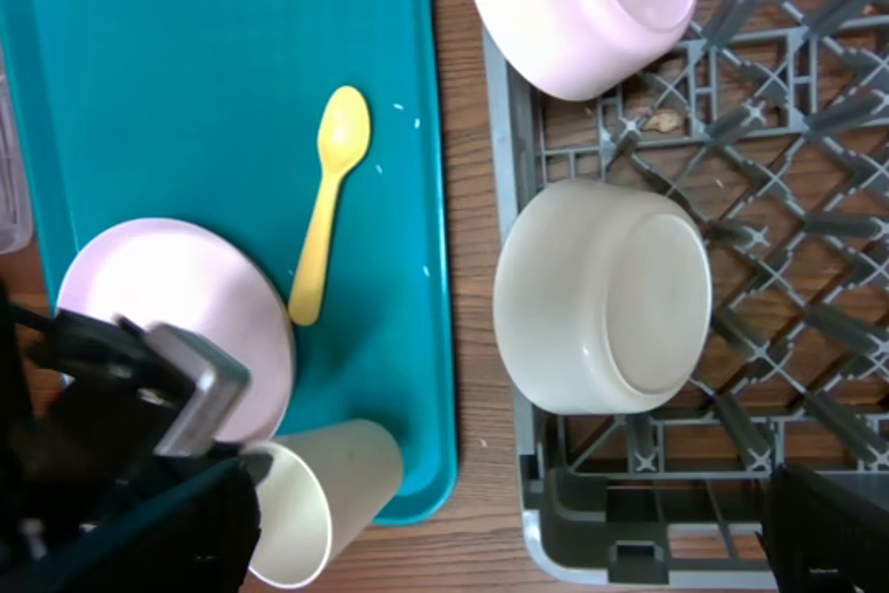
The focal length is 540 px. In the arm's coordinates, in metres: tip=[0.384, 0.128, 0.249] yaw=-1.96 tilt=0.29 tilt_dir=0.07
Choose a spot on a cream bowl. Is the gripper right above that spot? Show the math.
Cream bowl: pixel (605, 297)
Going straight down, the gripper lands at: (551, 327)
Error right in the image ≈ 0.021 m
Error up in the image ≈ 0.014 m
Image right, in the arm's axes = (cos(yaw), sin(yaw)) = (cos(-1.96), sin(-1.96)) = (-0.379, -0.925)
Image up, in the arm's axes = (-sin(yaw), cos(yaw)) = (0.925, -0.379)
Move = error right * image right + error up * image up = 0.021 * (-0.379, -0.925) + 0.014 * (0.925, -0.379) = (0.005, -0.025) m
Goal = tip + move = (0.384, 0.128) + (0.005, -0.025) = (0.389, 0.103) m
Distance to move = sqrt(0.005^2 + (-0.025)^2) = 0.025 m
Lined up (within 0.02 m)? 0.025 >= 0.02, so no
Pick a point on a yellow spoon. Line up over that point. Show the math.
Yellow spoon: pixel (328, 198)
Going straight down, the gripper lands at: (551, 327)
Error right in the image ≈ -0.152 m
Error up in the image ≈ 0.051 m
Image right, in the arm's axes = (cos(yaw), sin(yaw)) = (cos(-1.96), sin(-1.96)) = (-0.379, -0.925)
Image up, in the arm's axes = (-sin(yaw), cos(yaw)) = (0.925, -0.379)
Move = error right * image right + error up * image up = -0.152 * (-0.379, -0.925) + 0.051 * (0.925, -0.379) = (0.105, 0.121) m
Goal = tip + move = (0.384, 0.128) + (0.105, 0.121) = (0.489, 0.249) m
Distance to move = sqrt(0.105^2 + 0.121^2) = 0.160 m
Lined up to begin with (within 0.02 m)? 0.160 >= 0.02, so no
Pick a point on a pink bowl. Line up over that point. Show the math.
Pink bowl: pixel (580, 42)
Going straight down, the gripper lands at: (551, 327)
Error right in the image ≈ 0.009 m
Error up in the image ≈ 0.115 m
Image right, in the arm's axes = (cos(yaw), sin(yaw)) = (cos(-1.96), sin(-1.96)) = (-0.379, -0.925)
Image up, in the arm's axes = (-sin(yaw), cos(yaw)) = (0.925, -0.379)
Move = error right * image right + error up * image up = 0.009 * (-0.379, -0.925) + 0.115 * (0.925, -0.379) = (0.103, -0.052) m
Goal = tip + move = (0.384, 0.128) + (0.103, -0.052) = (0.487, 0.076) m
Distance to move = sqrt(0.103^2 + (-0.052)^2) = 0.115 m
Lined up to begin with (within 0.02 m)? 0.115 >= 0.02, so no
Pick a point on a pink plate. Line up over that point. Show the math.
Pink plate: pixel (176, 305)
Going straight down, the gripper lands at: (551, 327)
Error right in the image ≈ -0.277 m
Error up in the image ≈ -0.025 m, after correcting for the viewing angle (in raw pixels, the point is above the landing spot)
Image right, in the arm's axes = (cos(yaw), sin(yaw)) = (cos(-1.96), sin(-1.96)) = (-0.379, -0.925)
Image up, in the arm's axes = (-sin(yaw), cos(yaw)) = (0.925, -0.379)
Move = error right * image right + error up * image up = -0.277 * (-0.379, -0.925) + (-0.025) * (0.925, -0.379) = (0.082, 0.266) m
Goal = tip + move = (0.384, 0.128) + (0.082, 0.266) = (0.466, 0.394) m
Distance to move = sqrt(0.082^2 + 0.266^2) = 0.278 m
Lined up to begin with (within 0.02 m)? 0.278 >= 0.02, so no
